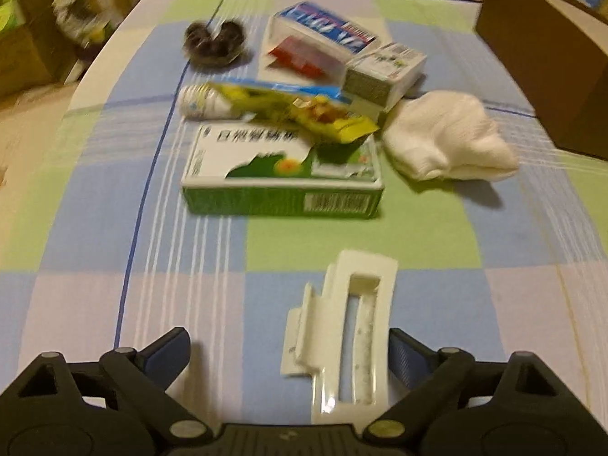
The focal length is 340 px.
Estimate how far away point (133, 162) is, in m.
0.23
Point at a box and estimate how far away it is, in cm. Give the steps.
Pixel: (244, 169)
Edges: (186, 167), (380, 171)
Span in the image = sqrt((380 - 186)**2 + (171 - 167)**2) = 194 px
True span ~ 11.2 cm
Distance from the camera = focal length * true span / span in the image = 340 * 11.2 / 194 = 19.6 cm
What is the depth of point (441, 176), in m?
0.21
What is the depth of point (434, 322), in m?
0.17
